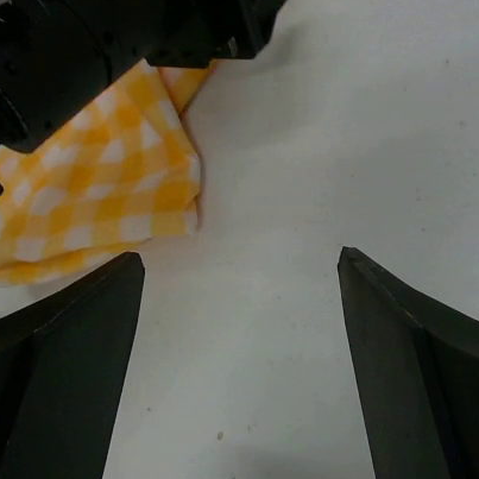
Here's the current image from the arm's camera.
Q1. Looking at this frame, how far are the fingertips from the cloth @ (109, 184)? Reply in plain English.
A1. The separation between the fingertips and the cloth @ (109, 184) measures 0.302 m.

